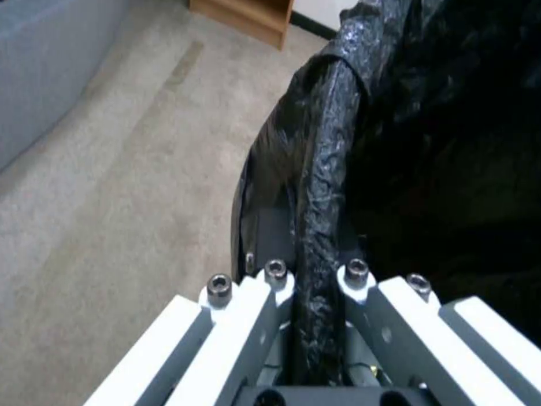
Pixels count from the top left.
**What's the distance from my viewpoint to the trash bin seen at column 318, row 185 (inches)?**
4 inches.

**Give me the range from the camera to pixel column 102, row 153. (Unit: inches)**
23 inches.

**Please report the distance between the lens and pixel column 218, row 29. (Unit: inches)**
43 inches.

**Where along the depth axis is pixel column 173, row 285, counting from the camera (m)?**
0.47 metres.

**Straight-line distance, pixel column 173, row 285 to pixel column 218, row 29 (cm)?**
88 centimetres.

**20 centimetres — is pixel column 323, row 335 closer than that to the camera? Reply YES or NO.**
YES.

